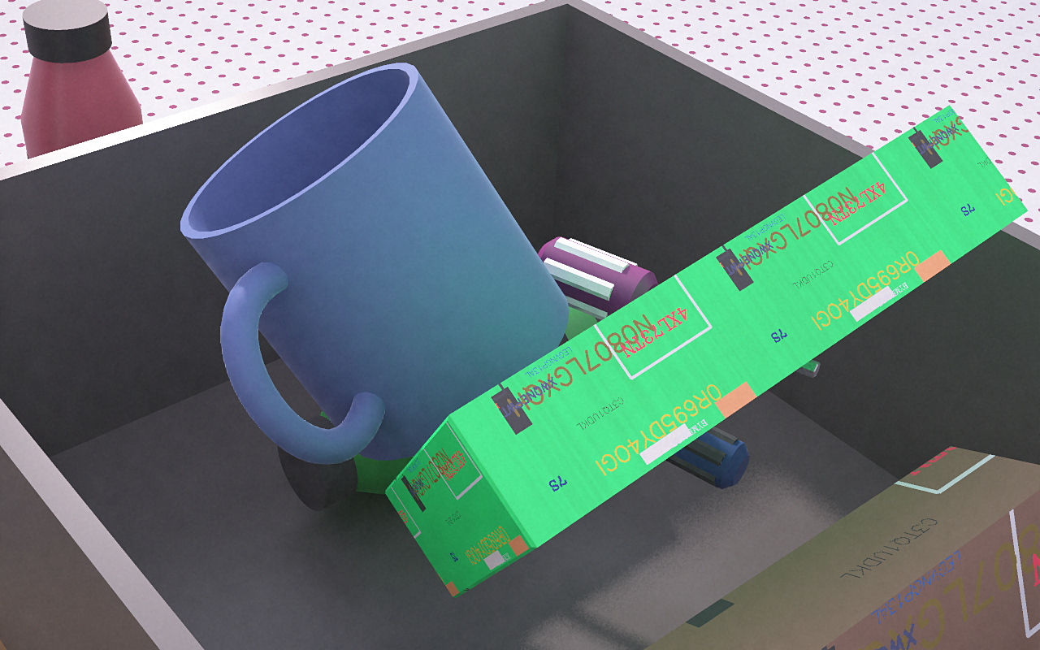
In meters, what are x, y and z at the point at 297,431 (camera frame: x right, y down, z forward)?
(-0.060, 0.029, 0.378)

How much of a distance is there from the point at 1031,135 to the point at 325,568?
2.301 m

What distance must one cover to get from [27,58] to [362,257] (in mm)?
2415

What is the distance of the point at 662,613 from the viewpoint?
0.468 m

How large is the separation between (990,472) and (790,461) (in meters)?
0.136

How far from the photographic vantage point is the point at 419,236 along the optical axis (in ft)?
1.284

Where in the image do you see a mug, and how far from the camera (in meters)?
[370,270], 0.388 meters

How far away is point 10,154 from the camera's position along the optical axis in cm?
231.3

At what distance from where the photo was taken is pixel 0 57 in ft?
8.503

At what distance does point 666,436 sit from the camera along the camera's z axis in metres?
0.329

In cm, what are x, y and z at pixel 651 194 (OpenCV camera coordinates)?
(5.4, -5.4, 57.9)

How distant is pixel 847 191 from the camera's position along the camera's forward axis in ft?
1.195

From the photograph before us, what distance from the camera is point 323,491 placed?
0.469 meters

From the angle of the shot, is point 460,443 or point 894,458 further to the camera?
point 894,458

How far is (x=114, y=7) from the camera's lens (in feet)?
9.132

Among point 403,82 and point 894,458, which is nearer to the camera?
point 403,82

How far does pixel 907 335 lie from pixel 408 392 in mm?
192

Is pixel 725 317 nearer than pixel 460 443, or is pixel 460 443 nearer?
pixel 460 443
